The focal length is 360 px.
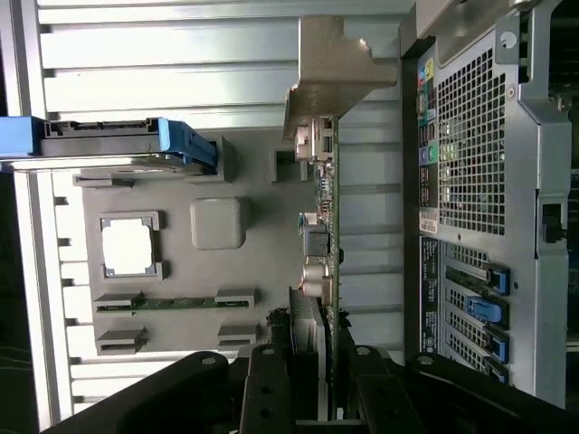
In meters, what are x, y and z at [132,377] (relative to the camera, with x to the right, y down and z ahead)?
(-0.158, 0.158, 0.356)

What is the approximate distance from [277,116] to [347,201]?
10.5 centimetres

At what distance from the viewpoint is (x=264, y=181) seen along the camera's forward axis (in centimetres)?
33.6

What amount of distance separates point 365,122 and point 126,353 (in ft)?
1.009

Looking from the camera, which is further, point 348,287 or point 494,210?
point 348,287

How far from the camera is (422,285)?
0.333 m

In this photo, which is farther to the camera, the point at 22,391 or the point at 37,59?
the point at 22,391

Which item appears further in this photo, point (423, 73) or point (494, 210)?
point (423, 73)

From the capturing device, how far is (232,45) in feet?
1.079

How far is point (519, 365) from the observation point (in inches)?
7.67

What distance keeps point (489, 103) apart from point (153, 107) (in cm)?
27.9

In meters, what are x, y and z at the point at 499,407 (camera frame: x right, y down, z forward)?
(0.048, 0.043, 0.080)

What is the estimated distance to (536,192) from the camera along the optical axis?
6.96 inches

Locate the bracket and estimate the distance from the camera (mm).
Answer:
(330,68), 83 mm

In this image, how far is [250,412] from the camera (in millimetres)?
75

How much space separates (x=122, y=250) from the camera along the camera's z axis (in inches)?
12.66

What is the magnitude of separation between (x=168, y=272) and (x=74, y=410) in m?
0.179

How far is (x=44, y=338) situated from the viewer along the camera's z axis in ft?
1.153
